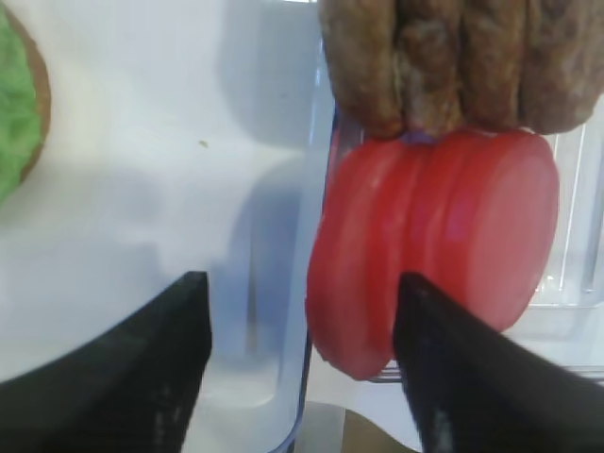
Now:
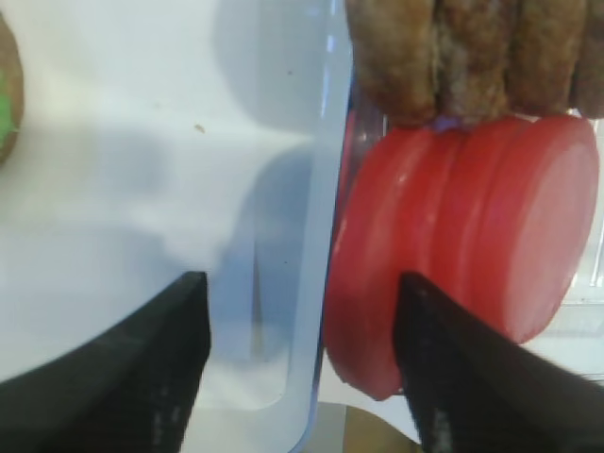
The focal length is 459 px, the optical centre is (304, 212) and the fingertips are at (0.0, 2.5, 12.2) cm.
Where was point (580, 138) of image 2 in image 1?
[536, 151]
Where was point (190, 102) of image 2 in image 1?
[195, 122]
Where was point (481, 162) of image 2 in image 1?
[443, 169]
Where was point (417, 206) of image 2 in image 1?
[388, 207]
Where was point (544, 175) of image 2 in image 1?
[499, 181]
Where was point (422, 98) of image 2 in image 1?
[387, 112]
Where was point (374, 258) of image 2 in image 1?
[349, 251]
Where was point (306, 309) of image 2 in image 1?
[296, 311]
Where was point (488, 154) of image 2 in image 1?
[449, 162]
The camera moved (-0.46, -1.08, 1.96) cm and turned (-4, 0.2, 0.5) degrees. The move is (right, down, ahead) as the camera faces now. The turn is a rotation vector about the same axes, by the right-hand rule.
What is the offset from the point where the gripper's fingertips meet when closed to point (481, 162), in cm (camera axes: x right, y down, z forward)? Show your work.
In image 1: (443, 169)
Lens distortion: small
Corrected for the turn = (443, 169) rotated by (4, -0.2, -0.5) degrees = (442, 135)
Disparity in x = 442 - 481 = -39 px
Pixels from centre = 442 - 304 = 138 px
Depth = (focal length × move right - pixels from centre × move ahead) / disparity = (459 × (-0.46) - 138 × 1.96) / (-39) = (-211.14 - 270.48) / (-39) = -481.62 / (-39) = 12.3 cm
Right of the camera = (x - centre x) × depth / focal length = (481 - 304) × 12.3 / 459 = 4.7 cm
Down from the camera = (y - centre y) × depth / focal length = (162 - 212) × 12.3 / 459 = -1.3 cm
From the fingertips = (right, down, depth) - fingertips = (4.7, -1.3, 12.3) - (0.0, 2.5, 12.2) = (4.7, -3.8, 0.1) cm
Between the fingers? no
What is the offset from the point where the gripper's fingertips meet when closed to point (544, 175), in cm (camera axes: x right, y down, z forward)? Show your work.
In image 1: (499, 181)
Lens distortion: small
Corrected for the turn = (499, 181) rotated by (4, -0.2, -0.5) degrees = (498, 147)
Disparity in x = 498 - 544 = -46 px
Pixels from centre = 498 - 304 = 194 px
Depth = (focal length × move right - pixels from centre × move ahead) / disparity = (459 × (-0.46) - 194 × 1.96) / (-46) = (-211.14 - 380.24) / (-46) = -591.38 / (-46) = 12.9 cm
Right of the camera = (x - centre x) × depth / focal length = (544 - 304) × 12.9 / 459 = 6.7 cm
Down from the camera = (y - centre y) × depth / focal length = (175 - 212) × 12.9 / 459 = -1.0 cm
From the fingertips = (right, down, depth) - fingertips = (6.7, -1.0, 12.9) - (0.0, 2.5, 12.2) = (6.7, -3.5, 0.7) cm
Between the fingers? no
